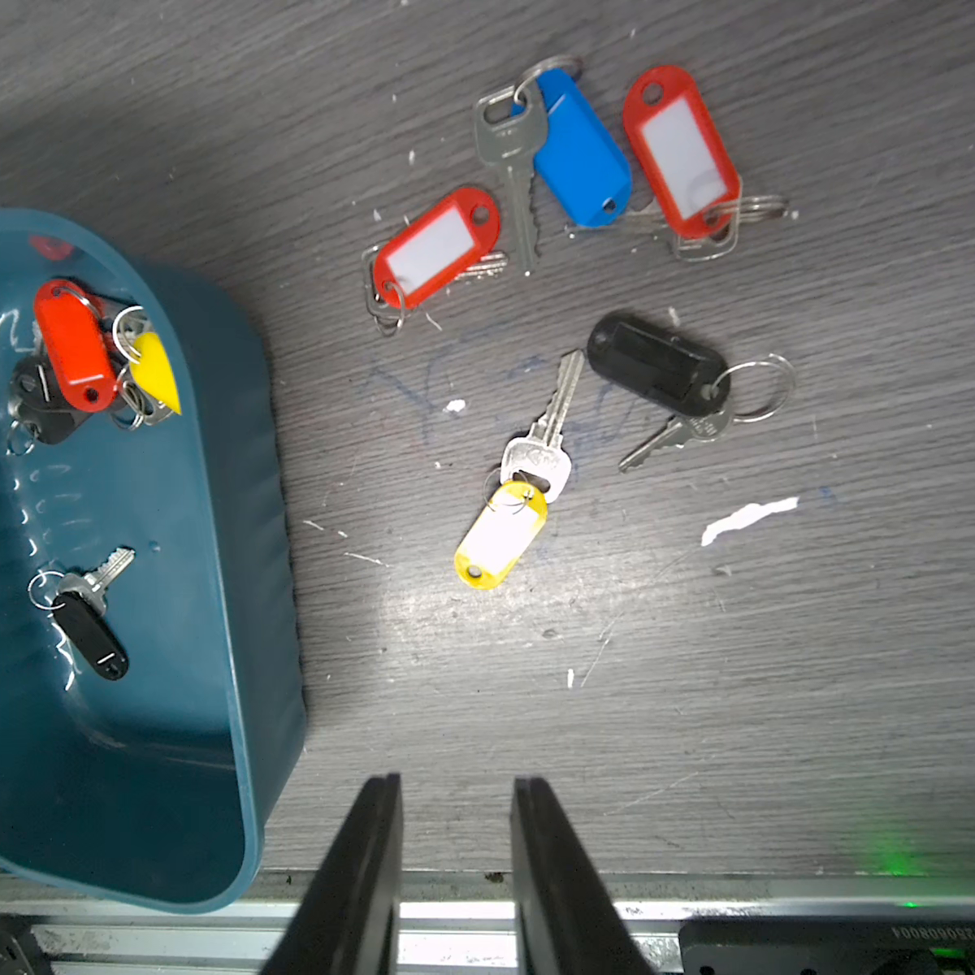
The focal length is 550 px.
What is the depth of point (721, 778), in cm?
22.6
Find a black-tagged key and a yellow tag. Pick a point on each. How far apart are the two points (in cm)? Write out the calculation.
Black-tagged key: pixel (643, 357), depth ≈ 18.6 cm
Yellow tag: pixel (513, 516), depth ≈ 21.0 cm
Offset across the image ≈ 6.7 cm
Depth offset = 21.0 − 18.6 = 2.4 cm
Total distance = √(offset across the image² + depth offset²) = √(6.7² + 2.4²) = 7.1 cm
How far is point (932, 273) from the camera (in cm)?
16.4
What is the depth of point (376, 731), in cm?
26.3
